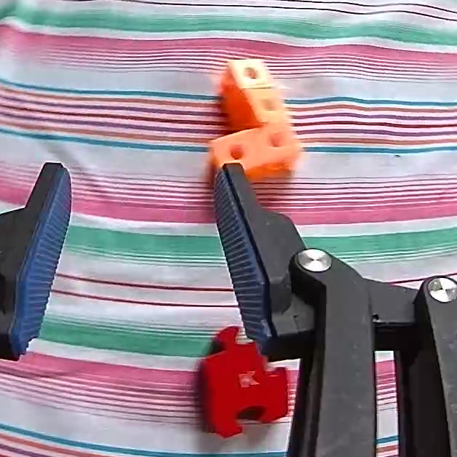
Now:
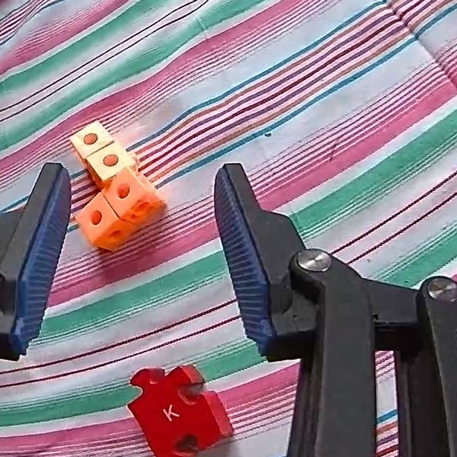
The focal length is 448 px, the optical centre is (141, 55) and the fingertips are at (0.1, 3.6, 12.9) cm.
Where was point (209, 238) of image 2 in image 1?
[326, 221]
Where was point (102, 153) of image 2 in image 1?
[261, 94]
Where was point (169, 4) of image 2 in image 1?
out of view
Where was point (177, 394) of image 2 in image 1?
[263, 362]
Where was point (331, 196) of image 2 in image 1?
[430, 232]
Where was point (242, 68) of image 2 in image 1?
[391, 88]
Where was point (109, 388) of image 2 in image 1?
[168, 333]
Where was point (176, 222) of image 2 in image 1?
[297, 192]
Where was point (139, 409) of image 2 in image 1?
[211, 366]
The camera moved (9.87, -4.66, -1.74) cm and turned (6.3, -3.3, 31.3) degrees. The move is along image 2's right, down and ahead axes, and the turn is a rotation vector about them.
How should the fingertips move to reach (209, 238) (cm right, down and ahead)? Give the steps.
In image 1: (326, 221)
Lens distortion: too large to triangulate
Depth by eye ≈ 19.5 cm
Right of the camera ≈ 3.2 cm
Down from the camera ≈ 8.5 cm
Offset = (right, down, depth) - fingertips = (3.2, 8.5, 19.5) - (0.1, 3.6, 12.9) = (3.1, 4.9, 6.6) cm
Between the fingers? no
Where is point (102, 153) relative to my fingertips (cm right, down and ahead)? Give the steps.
In image 1: (261, 94)
Lens distortion: small
Corrected for the turn = (261, 94) rotated by (-6.3, 3.3, -31.3) degrees = (305, 66)
Shift in x = 305 - 102 = 203 px
Pixels from centre = 305 - 141 = 164 px
Depth = (focal length * move right - pixels from centre * move ahead) / shift = (448 * 9.87 - 164 * (-1.74)) / 203 = (4421.76 - (-285.36)) / 203 = 4707.12 / 203 = 23.2 cm
Right of the camera = (x - centre x) * depth / focal length = (102 - 141) * 23.2 / 448 = -2.0 cm
Down from the camera = (y - centre y) * depth / focal length = (153 - 55) * 23.2 / 448 = 5.1 cm
Offset = (right, down, depth) - fingertips = (-2.0, 5.1, 23.2) - (0.1, 3.6, 12.9) = (-2.1, 1.5, 10.3) cm
Between the fingers? no
